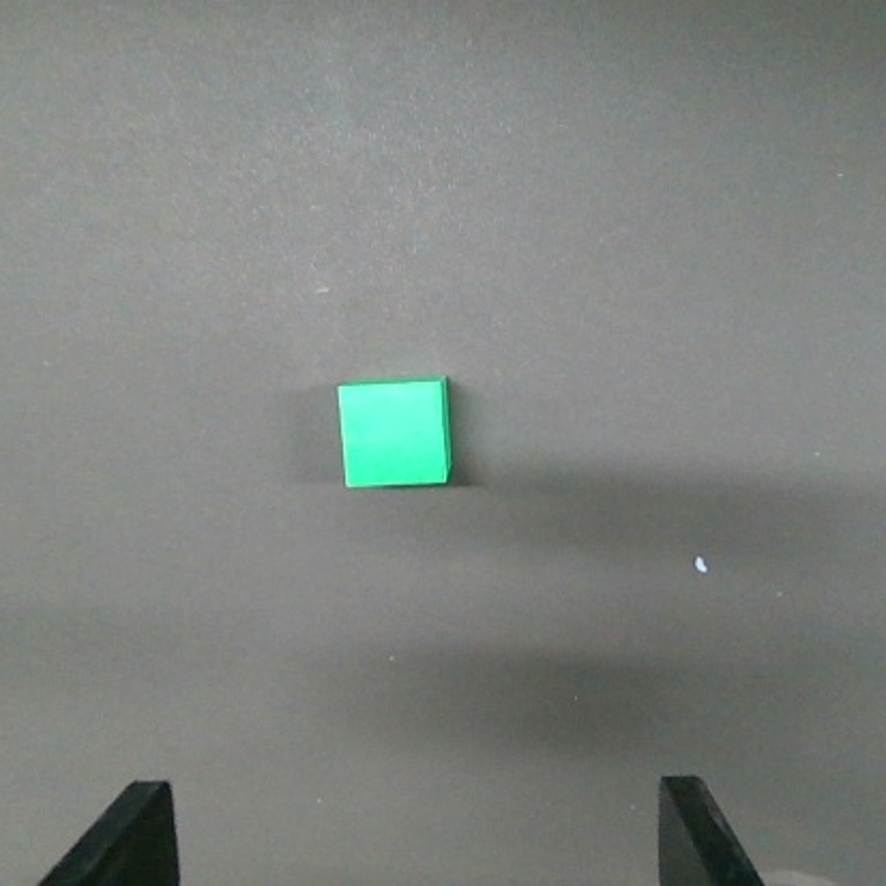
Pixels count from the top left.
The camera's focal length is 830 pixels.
<question>i need the depth for the green cube at pixel (395, 434)
Give it in centimetres. Tell me briefly.</question>
<answer>28.5 cm.</answer>
<question>Is the green cube at pixel (395, 434) small enough across to fit a 2 cm opening? Return a boolean.</question>
<answer>false</answer>
